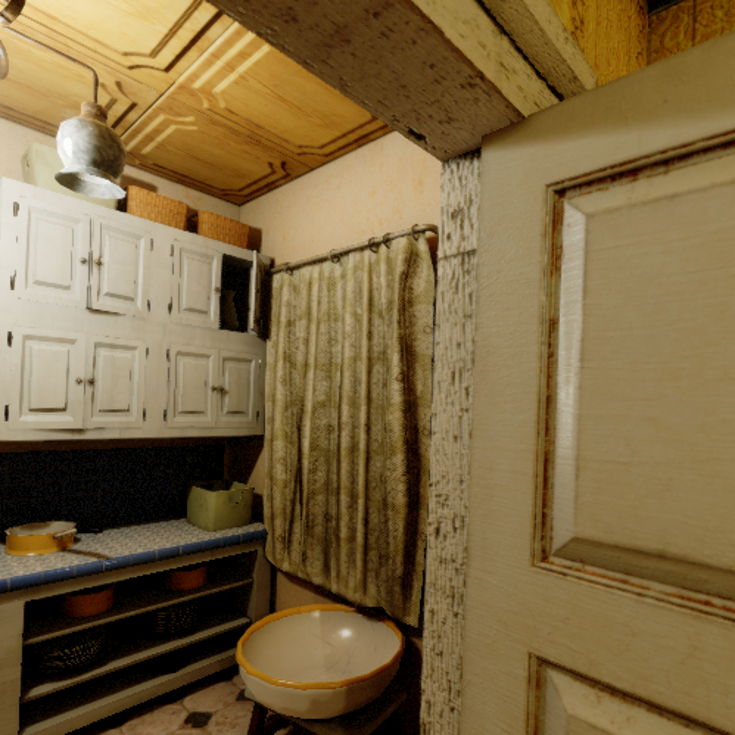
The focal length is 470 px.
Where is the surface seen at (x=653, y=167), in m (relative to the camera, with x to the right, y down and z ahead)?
(0.46, -0.32, 0.75)

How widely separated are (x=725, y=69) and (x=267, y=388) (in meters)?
2.52

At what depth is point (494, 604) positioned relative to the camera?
33.4 inches

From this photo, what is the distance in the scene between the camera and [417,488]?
1.97 meters

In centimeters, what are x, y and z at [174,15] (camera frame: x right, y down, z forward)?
(-67, -124, 185)

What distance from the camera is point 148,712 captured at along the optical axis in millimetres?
2316

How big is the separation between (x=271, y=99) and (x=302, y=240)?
788 millimetres

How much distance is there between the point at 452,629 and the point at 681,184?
0.92 meters

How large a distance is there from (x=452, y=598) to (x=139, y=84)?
244cm

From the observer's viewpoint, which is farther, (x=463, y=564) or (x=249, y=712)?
(x=249, y=712)

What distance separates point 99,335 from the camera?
2404 millimetres

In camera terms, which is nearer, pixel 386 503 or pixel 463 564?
pixel 463 564

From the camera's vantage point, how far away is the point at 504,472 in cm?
86

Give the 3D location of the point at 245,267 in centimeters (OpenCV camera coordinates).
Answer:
(-76, -62, 313)

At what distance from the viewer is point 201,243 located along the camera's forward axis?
2.77 meters

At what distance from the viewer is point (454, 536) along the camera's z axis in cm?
97

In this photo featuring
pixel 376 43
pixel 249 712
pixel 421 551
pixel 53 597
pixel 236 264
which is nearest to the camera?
pixel 376 43

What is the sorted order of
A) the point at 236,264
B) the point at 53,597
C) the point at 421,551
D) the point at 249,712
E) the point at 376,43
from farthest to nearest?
the point at 236,264 > the point at 53,597 > the point at 249,712 > the point at 421,551 > the point at 376,43

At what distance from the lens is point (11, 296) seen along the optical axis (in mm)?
2186

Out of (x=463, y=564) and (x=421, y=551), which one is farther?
(x=421, y=551)

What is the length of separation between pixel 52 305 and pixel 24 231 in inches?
12.5

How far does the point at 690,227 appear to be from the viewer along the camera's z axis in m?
0.68

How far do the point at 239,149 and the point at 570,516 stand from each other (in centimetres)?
263
